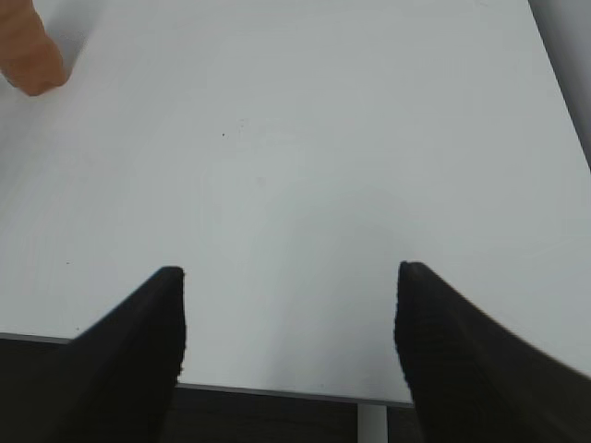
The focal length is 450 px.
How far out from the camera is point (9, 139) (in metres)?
0.460

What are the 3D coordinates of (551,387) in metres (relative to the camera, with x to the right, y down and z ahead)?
(0.038, 0.027, 0.068)

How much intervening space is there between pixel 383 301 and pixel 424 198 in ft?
0.375

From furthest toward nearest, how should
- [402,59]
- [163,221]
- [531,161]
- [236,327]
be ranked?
[402,59] → [531,161] → [163,221] → [236,327]

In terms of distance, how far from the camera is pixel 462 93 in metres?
0.513

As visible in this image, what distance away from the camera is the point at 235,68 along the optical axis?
53.0 centimetres

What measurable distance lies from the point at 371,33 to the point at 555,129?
0.242m

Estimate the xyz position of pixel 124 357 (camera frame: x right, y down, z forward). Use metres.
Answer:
(-0.031, 0.027, 0.080)

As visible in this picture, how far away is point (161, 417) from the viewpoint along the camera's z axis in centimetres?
10.2

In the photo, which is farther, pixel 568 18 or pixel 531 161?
pixel 568 18

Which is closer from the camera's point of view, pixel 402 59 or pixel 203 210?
pixel 203 210

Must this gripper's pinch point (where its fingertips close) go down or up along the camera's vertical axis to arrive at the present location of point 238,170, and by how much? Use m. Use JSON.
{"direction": "up", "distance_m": 0.059}

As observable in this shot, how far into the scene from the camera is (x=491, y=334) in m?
0.084

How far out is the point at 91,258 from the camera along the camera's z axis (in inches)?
15.26

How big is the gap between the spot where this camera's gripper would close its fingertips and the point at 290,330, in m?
0.246

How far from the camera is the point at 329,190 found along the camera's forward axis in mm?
433

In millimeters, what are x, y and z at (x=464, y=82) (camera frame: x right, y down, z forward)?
(192, -140, 523)

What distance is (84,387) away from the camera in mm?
69

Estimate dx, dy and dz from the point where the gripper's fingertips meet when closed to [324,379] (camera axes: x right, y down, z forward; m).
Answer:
(0.021, 0.104, 0.215)

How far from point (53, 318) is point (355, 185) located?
280 mm

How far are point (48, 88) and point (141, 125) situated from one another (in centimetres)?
11.9

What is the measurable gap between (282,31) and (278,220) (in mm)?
280

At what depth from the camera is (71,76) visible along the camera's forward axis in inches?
20.29

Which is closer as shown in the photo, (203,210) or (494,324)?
(494,324)

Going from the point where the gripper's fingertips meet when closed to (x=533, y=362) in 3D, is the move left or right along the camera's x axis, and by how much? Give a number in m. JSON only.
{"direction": "right", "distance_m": 0.040}

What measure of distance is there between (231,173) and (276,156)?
0.162 ft

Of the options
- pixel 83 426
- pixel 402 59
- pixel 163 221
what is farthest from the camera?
pixel 402 59
